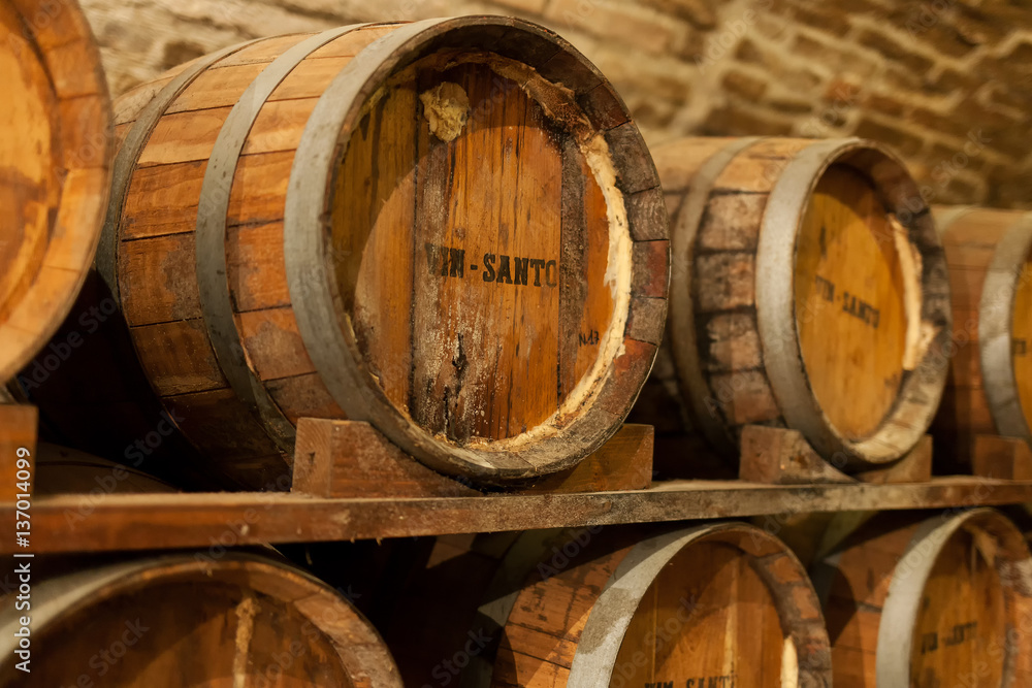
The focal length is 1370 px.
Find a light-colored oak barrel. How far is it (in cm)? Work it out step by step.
Position in the image: (391, 243)
Opposite edges: (110, 223), (668, 272)
Apparent size = √((668 - 110)² + (272 - 223)²) = 560 px
Real size ≈ 60.0 cm
Distance from the camera = focal length · real size / apparent size = 1370 · 60.0 / 560 = 146.8 cm
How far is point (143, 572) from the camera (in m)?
1.236
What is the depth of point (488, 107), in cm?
154.8
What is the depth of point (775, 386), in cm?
182.7
